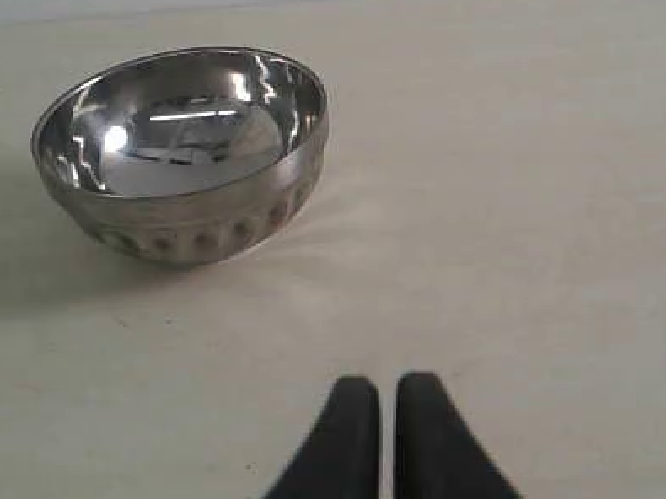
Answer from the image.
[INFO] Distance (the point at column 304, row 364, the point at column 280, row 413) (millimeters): 26
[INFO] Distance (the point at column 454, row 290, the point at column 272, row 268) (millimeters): 89
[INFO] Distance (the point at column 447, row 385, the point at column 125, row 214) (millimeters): 151
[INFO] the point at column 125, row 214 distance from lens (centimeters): 35.6
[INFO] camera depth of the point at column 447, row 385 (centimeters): 33.3
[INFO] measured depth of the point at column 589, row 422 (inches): 12.2
